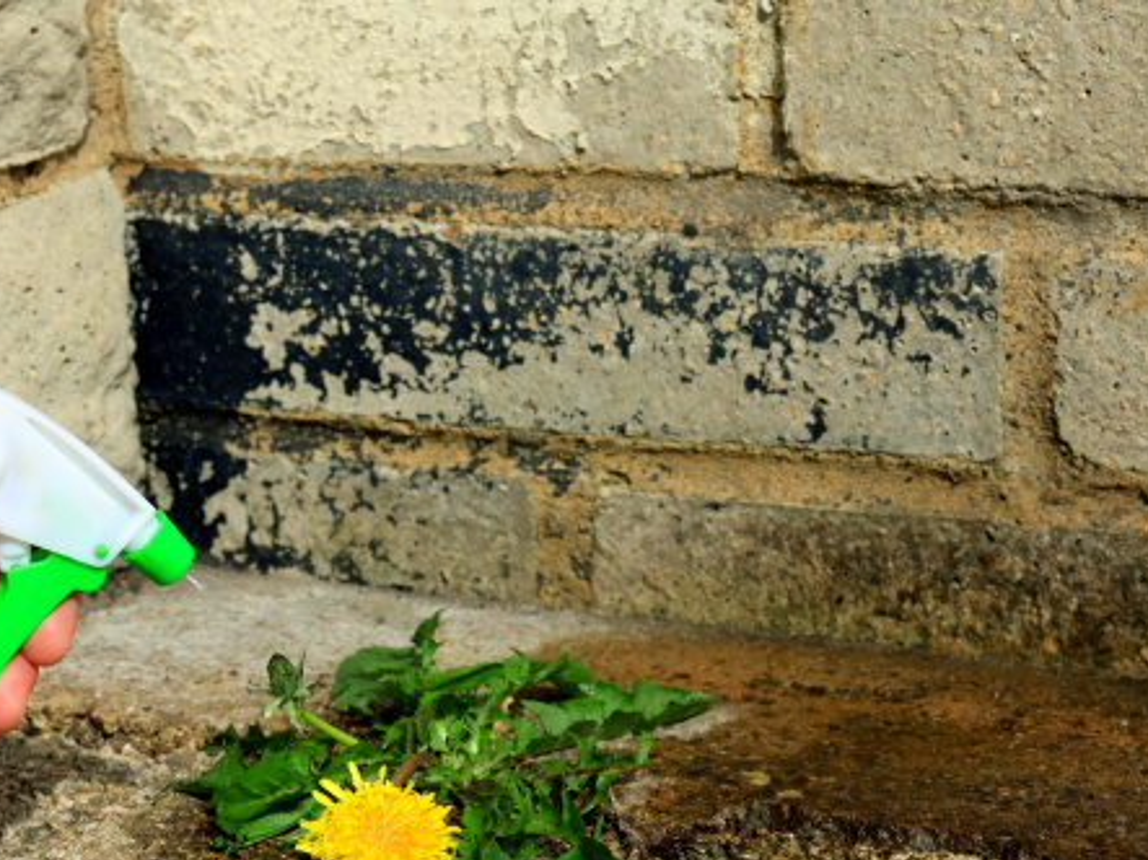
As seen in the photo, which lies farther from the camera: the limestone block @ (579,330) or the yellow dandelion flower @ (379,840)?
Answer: The limestone block.
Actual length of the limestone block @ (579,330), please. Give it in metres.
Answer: 0.240 m.
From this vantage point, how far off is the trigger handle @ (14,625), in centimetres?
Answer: 61.7 cm.
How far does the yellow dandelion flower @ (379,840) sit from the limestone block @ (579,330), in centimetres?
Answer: 21.3 cm.
